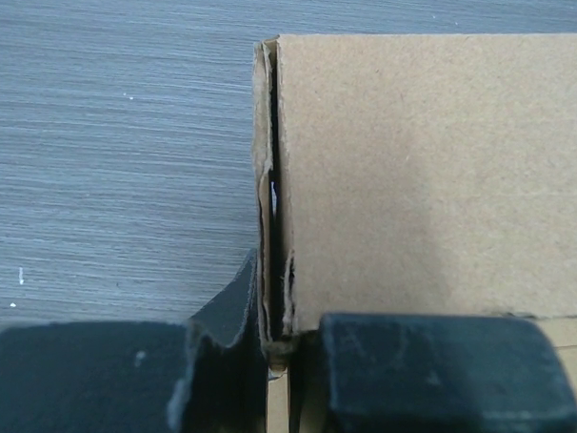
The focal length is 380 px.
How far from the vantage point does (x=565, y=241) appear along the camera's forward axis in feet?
0.204

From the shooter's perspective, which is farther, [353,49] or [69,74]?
[69,74]

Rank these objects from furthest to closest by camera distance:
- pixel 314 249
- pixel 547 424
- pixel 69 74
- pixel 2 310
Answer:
pixel 69 74 → pixel 2 310 → pixel 314 249 → pixel 547 424

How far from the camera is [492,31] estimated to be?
335 millimetres

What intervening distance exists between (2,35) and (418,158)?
1.183 feet

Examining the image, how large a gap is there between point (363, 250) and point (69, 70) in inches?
12.25

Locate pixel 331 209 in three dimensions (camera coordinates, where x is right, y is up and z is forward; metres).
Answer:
(0.007, 0.001, 0.063)

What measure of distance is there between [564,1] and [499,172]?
1.367ft

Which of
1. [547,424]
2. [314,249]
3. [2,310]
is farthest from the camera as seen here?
[2,310]

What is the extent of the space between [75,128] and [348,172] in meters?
0.266

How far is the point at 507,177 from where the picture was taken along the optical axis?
6.7 centimetres

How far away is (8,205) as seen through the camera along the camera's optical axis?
241mm

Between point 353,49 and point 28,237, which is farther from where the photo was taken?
point 28,237

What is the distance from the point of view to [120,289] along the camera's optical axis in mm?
227

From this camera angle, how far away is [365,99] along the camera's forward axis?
70 millimetres

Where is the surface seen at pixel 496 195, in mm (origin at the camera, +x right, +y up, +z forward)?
(36, 4, 65)

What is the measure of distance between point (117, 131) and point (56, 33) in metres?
0.110

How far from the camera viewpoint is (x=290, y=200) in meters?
0.066

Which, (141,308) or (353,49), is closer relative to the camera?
(353,49)

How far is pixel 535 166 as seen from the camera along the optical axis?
0.224 ft

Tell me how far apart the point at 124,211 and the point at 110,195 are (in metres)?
0.015

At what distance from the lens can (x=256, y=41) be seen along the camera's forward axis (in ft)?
1.014

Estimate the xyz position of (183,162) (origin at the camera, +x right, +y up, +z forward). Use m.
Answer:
(-0.074, 0.038, 0.262)
